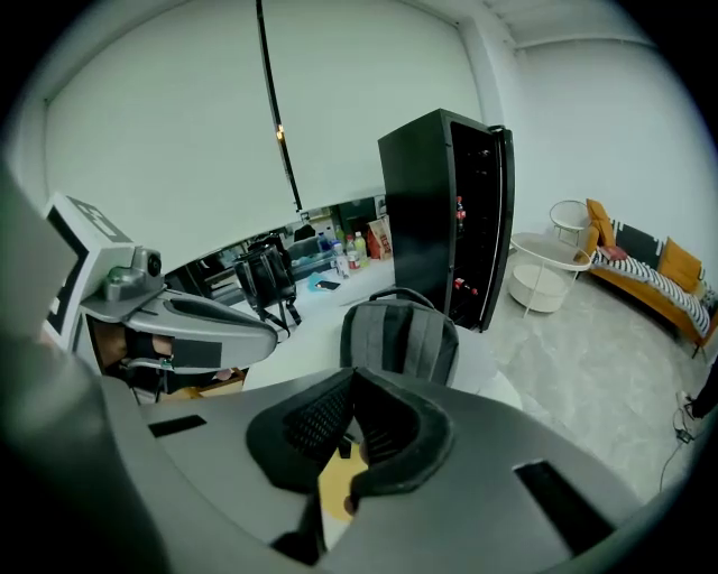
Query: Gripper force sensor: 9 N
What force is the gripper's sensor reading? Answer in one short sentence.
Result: The gripper's force sensor reads 9 N.
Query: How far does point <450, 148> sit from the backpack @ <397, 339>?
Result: 54.0 cm
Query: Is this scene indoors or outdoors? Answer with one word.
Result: Indoors
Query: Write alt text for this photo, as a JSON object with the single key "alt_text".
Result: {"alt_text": "Fisheye view from a gripper facing a grey and black backpack on a white table, with a black fridge holding red-labelled bottles and an orange sofa in the background."}
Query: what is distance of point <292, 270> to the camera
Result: 109.1 cm
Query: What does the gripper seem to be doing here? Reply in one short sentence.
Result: It seems to be reaching toward a bag on a white table.
